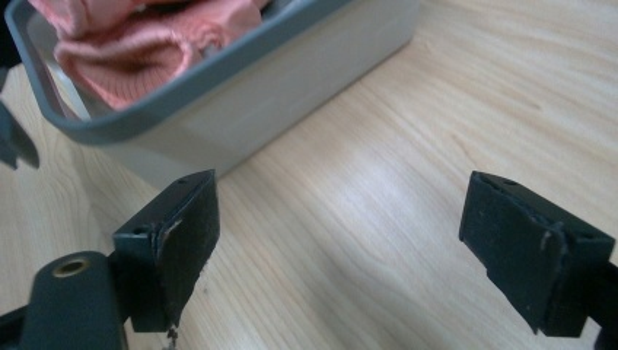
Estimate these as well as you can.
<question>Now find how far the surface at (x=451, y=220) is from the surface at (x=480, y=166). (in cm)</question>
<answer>4.3 cm</answer>
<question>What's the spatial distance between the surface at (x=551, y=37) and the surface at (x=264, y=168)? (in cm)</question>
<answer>24.6 cm</answer>
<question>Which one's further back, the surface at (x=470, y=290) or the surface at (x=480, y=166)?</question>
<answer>The surface at (x=480, y=166)</answer>
